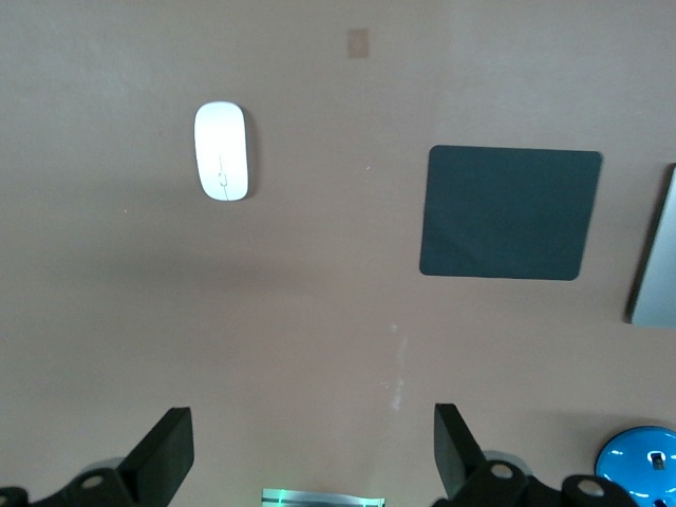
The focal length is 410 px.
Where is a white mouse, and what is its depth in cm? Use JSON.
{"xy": [219, 120], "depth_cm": 47.2}
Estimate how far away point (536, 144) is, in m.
0.478
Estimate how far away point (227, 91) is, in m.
0.467
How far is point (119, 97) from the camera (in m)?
0.471
